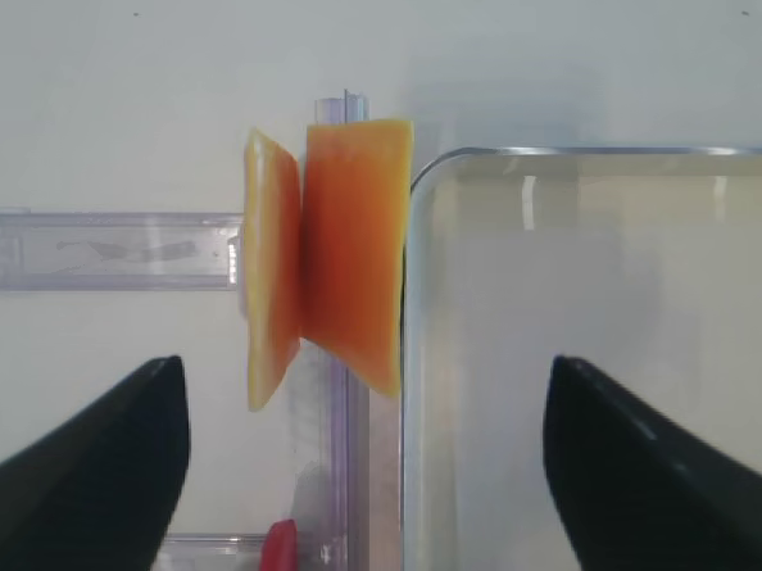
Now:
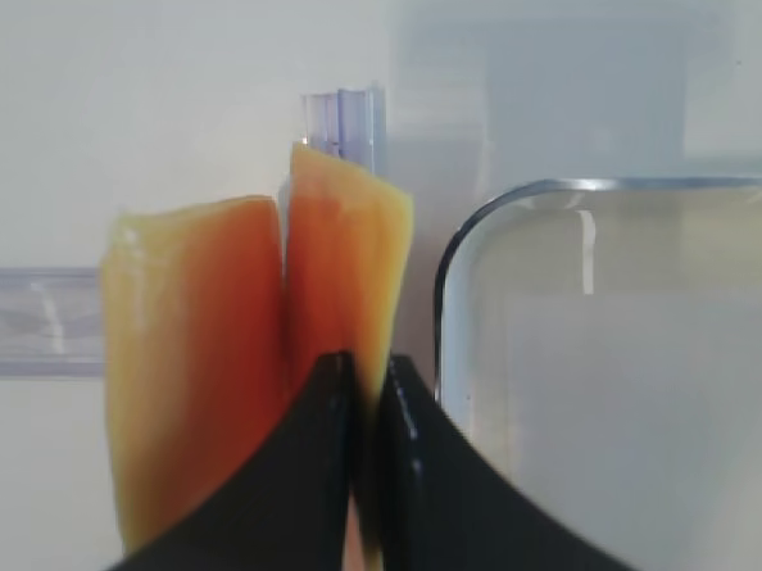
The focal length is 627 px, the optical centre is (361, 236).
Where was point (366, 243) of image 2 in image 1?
[368, 160]
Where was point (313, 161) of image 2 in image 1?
[326, 130]
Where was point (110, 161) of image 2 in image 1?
[184, 138]
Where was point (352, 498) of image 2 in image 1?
moved
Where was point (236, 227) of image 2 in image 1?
[287, 161]
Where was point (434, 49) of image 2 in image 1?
[400, 72]
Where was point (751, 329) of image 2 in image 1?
[599, 254]
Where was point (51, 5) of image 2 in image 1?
[152, 35]
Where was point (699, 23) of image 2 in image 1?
[559, 62]
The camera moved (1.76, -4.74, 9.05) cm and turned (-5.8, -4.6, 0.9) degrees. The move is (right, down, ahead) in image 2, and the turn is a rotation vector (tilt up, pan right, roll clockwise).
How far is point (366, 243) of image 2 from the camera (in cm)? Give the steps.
In image 1: (368, 160)
Lens distortion: small
Corrected for the turn = (368, 160) rotated by (5.8, 4.6, -0.9) degrees = (417, 94)
Disparity in y = 94 − 243 = -149 px
Pixels from centre = 94 − 236 = -142 px
Depth = (focal length × move down − pixels from centre × move ahead) / disparity = (627 × (-4.74) − (-142) × 9.05) / (-149) = (-2971.98 − (-1285.1)) / (-149) = -1686.88 / (-149) = 11.3 cm
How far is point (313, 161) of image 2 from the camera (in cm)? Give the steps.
In image 1: (326, 130)
Lens distortion: small
Corrected for the turn = (326, 130) rotated by (5.8, 4.6, -0.9) degrees = (374, 64)
Disparity in y = 64 − 161 = -97 px
Pixels from centre = 64 − 236 = -172 px
Depth = (focal length × move down − pixels from centre × move ahead) / disparity = (627 × (-4.74) − (-172) × 9.05) / (-97) = (-2971.98 − (-1556.6)) / (-97) = -1415.38 / (-97) = 14.6 cm
